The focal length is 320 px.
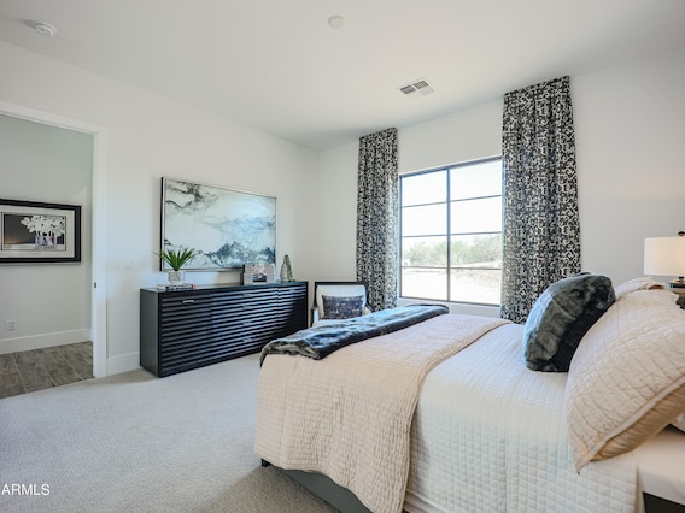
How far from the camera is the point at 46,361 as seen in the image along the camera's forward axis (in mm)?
3731

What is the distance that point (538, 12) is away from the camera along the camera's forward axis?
2.27 metres

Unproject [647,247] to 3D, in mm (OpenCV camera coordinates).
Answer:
(2215, -65, 2297)

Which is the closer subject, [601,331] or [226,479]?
[601,331]

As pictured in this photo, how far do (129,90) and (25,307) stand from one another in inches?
121

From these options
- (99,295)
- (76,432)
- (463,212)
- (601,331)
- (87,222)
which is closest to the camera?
(601,331)

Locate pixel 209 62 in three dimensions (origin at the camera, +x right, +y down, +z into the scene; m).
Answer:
(-1.20, -1.76, 2.96)

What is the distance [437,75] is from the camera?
10.1 feet

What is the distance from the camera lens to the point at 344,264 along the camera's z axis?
5.02m

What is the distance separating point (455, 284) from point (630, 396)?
3.25m

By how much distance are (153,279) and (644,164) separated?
16.2 feet

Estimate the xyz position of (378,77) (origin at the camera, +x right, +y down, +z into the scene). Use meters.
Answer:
(0.35, -1.75, 3.15)

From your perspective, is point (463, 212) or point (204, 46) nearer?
point (204, 46)

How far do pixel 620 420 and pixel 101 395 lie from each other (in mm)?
3491

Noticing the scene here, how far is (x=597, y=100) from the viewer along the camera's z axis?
3.00 metres

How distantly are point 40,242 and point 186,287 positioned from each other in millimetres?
2487

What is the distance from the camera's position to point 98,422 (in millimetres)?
2365

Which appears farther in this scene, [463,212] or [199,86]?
[463,212]

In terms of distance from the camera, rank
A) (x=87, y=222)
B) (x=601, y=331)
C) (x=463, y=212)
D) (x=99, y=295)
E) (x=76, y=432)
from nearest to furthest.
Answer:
1. (x=601, y=331)
2. (x=76, y=432)
3. (x=99, y=295)
4. (x=463, y=212)
5. (x=87, y=222)

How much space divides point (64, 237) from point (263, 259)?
270 centimetres

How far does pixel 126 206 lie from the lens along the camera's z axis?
3.41 metres

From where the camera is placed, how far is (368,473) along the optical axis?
1320mm

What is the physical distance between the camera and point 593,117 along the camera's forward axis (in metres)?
3.02
